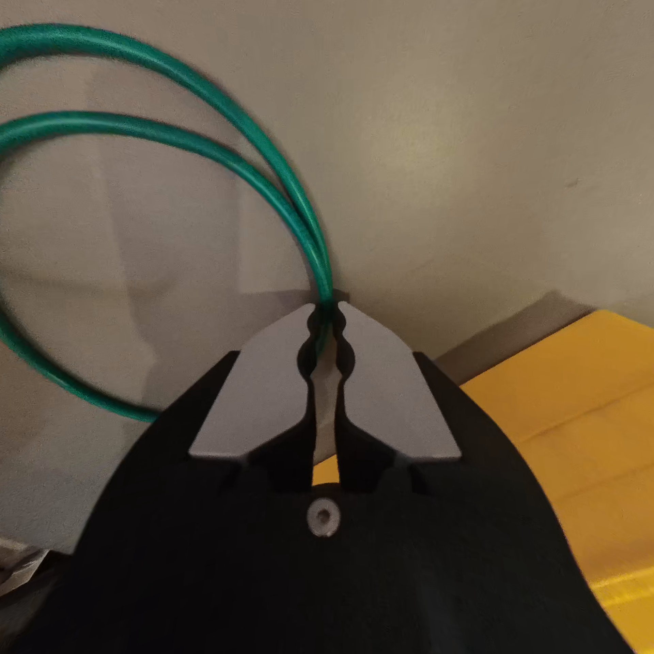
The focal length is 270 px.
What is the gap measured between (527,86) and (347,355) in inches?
4.71

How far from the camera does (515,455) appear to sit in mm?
64

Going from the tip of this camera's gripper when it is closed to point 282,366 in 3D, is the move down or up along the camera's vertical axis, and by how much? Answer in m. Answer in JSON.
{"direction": "down", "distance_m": 0.022}

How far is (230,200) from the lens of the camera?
11.5 centimetres

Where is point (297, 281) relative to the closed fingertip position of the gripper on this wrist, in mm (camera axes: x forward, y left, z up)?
(-6, 14, 13)

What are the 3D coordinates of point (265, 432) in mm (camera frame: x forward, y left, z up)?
(68, 15, -26)

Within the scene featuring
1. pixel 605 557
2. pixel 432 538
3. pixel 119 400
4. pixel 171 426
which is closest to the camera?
pixel 432 538

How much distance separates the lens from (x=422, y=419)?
0.236ft

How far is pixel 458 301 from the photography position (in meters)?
0.149

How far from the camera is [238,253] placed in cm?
12.7

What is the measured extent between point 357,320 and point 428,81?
9.0 centimetres

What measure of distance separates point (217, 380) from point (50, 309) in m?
0.119

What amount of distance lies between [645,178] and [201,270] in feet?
0.671

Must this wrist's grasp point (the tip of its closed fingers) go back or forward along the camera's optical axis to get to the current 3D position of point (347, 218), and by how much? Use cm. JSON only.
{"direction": "back", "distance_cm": 2.1}

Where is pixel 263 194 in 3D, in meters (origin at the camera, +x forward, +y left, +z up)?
(0.110, 0.025, 0.053)

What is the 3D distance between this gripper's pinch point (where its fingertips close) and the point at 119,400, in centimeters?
14.1

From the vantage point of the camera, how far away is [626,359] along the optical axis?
0.126 metres

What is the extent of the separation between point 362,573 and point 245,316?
122mm

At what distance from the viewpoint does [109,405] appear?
0.164m

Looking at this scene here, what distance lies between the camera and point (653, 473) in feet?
0.318

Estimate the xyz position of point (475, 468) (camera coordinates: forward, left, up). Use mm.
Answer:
(61, -33, -31)

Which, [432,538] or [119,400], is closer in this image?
[432,538]

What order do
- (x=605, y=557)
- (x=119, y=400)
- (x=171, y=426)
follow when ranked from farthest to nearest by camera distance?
(x=119, y=400) > (x=605, y=557) > (x=171, y=426)

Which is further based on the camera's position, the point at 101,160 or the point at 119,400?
the point at 119,400

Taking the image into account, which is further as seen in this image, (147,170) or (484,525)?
(147,170)

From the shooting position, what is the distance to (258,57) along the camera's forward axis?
9.3 cm

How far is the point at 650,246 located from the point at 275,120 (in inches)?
7.47
